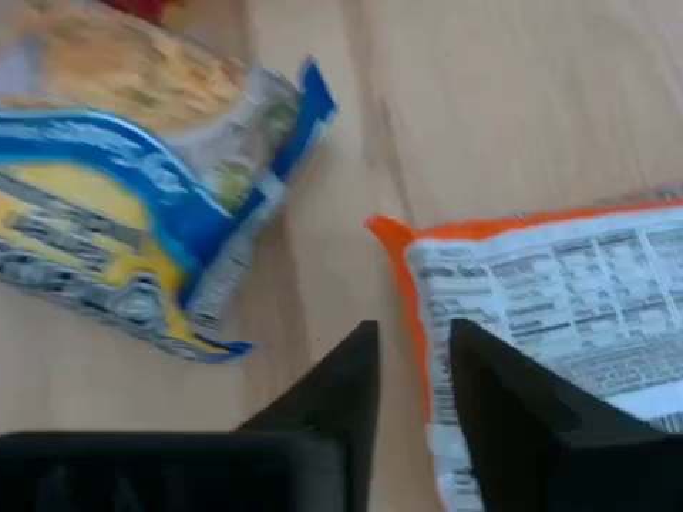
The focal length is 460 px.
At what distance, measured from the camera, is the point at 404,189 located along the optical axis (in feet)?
0.576

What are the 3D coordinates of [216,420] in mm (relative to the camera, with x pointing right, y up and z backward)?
(-44, -58, -164)

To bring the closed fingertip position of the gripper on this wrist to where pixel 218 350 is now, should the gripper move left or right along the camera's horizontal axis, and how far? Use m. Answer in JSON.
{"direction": "left", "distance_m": 0.053}

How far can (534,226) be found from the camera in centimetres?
13.6

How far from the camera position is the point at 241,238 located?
0.152 m

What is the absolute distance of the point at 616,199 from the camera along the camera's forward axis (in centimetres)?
17.0

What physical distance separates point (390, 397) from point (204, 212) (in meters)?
0.088

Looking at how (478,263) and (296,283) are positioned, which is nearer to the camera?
(478,263)

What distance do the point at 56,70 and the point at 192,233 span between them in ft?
0.273

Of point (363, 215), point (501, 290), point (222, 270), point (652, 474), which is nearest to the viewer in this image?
point (652, 474)

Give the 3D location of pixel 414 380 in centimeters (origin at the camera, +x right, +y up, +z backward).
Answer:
(2.6, -4.4, -16.2)

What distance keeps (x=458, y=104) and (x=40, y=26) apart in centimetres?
15.4

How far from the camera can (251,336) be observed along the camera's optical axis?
169 millimetres

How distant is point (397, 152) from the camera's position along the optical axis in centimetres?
17.9

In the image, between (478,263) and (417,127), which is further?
(417,127)

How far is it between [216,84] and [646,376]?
156 millimetres

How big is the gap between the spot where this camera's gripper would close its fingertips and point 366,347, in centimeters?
2.4

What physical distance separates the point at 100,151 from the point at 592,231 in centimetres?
15.7

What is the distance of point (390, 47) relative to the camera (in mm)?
187

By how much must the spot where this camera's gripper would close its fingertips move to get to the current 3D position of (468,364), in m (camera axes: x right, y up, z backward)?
(0.007, -0.002, 0.022)

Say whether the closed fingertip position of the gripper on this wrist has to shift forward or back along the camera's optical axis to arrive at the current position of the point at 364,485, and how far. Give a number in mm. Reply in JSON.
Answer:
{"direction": "back", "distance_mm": 33}

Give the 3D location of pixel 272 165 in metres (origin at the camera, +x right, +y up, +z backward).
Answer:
(-0.021, 0.028, -0.146)

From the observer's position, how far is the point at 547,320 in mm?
124

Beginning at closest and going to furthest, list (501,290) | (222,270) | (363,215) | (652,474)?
(652,474)
(501,290)
(222,270)
(363,215)

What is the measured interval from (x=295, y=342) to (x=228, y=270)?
0.117 ft

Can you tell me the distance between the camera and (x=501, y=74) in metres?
0.182

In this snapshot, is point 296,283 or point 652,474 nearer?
point 652,474
